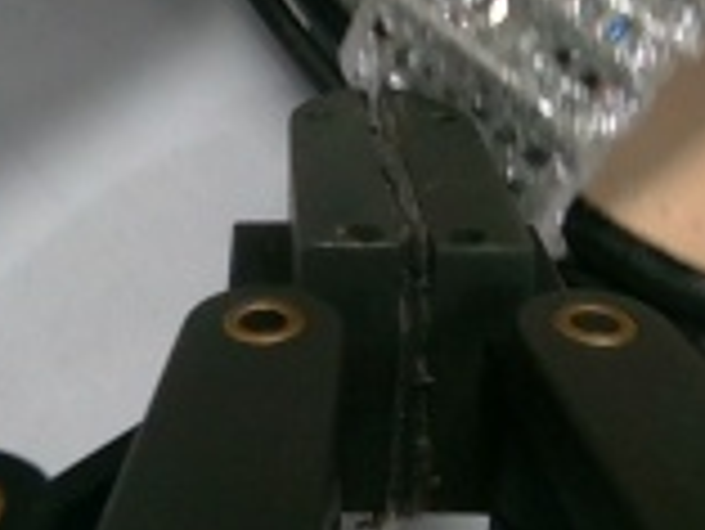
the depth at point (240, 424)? approximately 63 mm
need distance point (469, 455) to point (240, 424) approximately 25 mm
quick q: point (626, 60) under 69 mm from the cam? no
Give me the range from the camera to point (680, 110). approximately 110 mm
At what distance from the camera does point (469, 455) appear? approximately 81 mm
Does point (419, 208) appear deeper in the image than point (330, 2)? no
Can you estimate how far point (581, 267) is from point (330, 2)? approximately 41 mm
